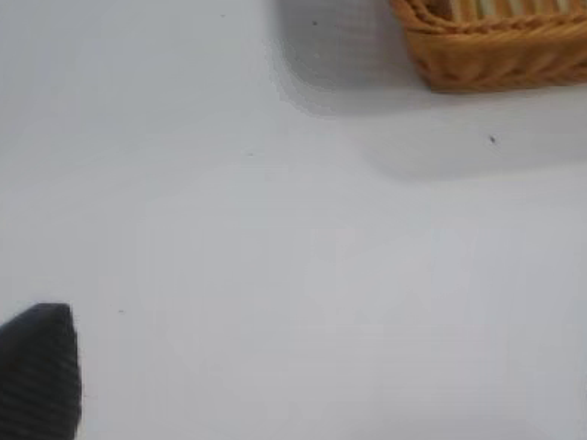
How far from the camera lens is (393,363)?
0.347 meters

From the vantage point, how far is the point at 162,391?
346 mm

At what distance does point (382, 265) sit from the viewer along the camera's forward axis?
0.375m

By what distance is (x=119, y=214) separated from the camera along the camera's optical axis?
15.67 inches

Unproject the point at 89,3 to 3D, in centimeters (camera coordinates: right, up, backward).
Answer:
(-12.6, 13.4, -48.2)

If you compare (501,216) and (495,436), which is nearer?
(495,436)

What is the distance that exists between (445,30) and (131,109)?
0.182m

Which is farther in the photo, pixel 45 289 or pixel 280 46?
pixel 280 46

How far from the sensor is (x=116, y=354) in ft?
1.171

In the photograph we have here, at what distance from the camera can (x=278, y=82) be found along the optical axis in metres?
0.444

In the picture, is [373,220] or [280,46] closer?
[373,220]

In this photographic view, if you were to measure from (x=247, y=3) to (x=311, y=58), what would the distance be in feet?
0.207

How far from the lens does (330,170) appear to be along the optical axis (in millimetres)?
407

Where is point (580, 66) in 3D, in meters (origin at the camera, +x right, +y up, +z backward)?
(0.157, 0.084, -0.409)

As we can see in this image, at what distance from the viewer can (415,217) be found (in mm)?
390

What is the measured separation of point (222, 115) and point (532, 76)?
0.572ft

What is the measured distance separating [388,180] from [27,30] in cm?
23.9

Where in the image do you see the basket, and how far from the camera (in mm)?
[560, 55], 391 mm
